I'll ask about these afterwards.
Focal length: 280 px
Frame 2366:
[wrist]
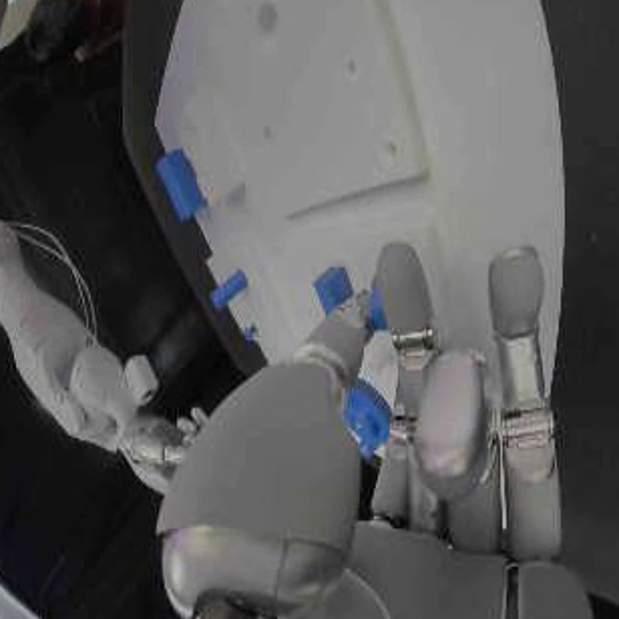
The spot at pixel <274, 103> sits 5.5 inches from the camera.
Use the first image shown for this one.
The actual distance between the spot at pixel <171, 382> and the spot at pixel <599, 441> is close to 54.9 inches.
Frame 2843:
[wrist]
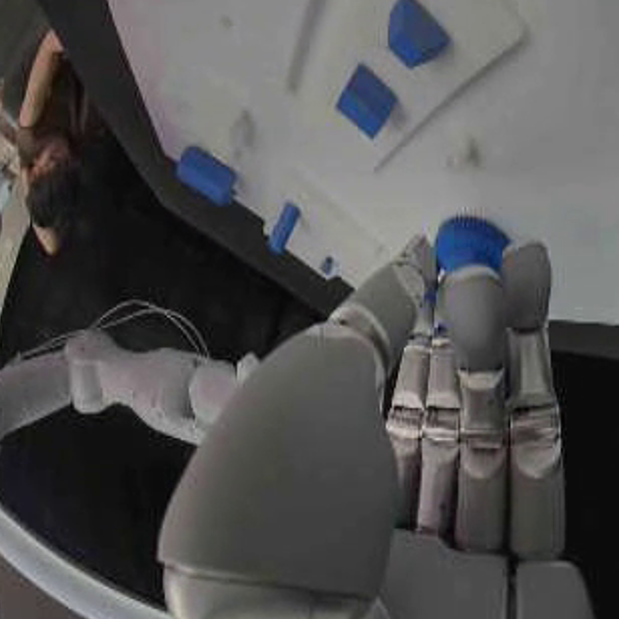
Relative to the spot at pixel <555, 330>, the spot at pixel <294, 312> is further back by 41.5 inches.
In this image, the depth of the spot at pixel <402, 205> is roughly 7.2 inches.
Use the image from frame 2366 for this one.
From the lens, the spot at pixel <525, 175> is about 2.9 inches away.
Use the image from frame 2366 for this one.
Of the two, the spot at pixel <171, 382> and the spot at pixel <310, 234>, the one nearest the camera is the spot at pixel <310, 234>.
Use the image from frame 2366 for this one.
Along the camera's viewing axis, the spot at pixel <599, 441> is 3.1 inches out.
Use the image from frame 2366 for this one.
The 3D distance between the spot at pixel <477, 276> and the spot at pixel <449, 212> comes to 1.0 inches.
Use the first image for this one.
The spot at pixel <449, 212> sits 4.1 inches from the camera.
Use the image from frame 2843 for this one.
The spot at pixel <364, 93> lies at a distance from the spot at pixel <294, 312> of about 44.6 inches.
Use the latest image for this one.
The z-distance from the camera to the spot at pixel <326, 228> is 10.2 inches.
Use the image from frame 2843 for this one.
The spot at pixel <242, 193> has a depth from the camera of 12.9 inches.
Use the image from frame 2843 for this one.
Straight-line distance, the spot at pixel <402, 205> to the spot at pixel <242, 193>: 8.4 inches.
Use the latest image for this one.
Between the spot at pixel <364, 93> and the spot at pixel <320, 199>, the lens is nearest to the spot at pixel <364, 93>.
